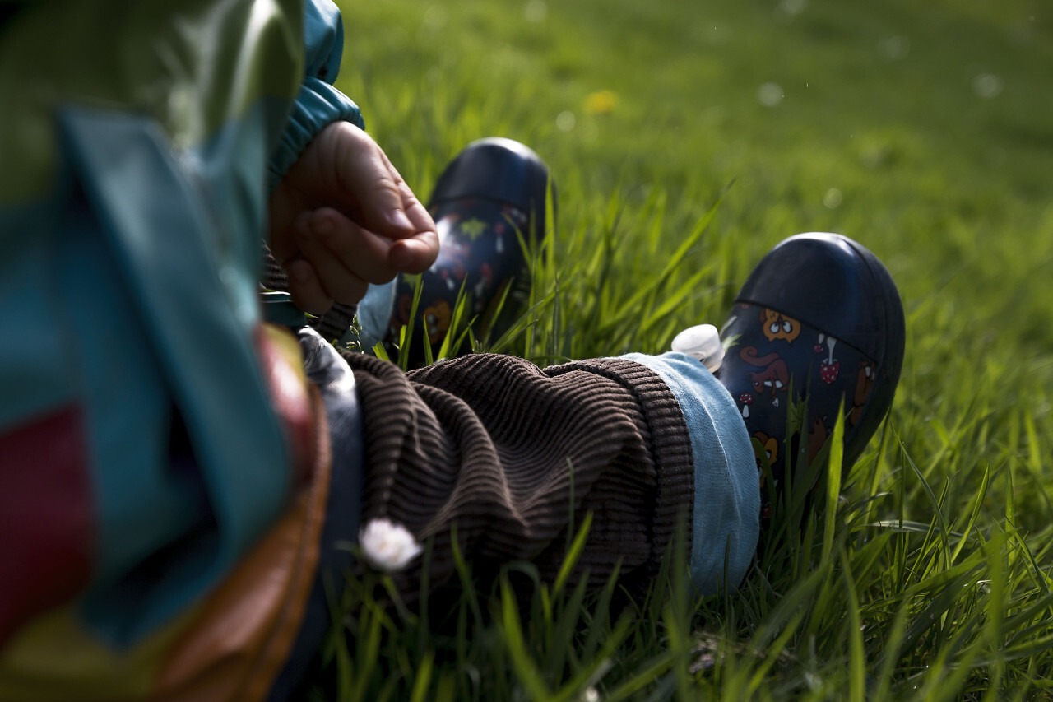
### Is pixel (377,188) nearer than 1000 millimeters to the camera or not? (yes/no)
yes

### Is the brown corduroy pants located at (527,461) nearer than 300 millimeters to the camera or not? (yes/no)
no

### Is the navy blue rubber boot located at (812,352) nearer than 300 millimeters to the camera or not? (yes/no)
no

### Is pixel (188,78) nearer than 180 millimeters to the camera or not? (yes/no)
no

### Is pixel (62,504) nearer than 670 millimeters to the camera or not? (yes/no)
yes

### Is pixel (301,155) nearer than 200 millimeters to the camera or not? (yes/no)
no

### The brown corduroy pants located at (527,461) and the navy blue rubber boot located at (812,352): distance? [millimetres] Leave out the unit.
168

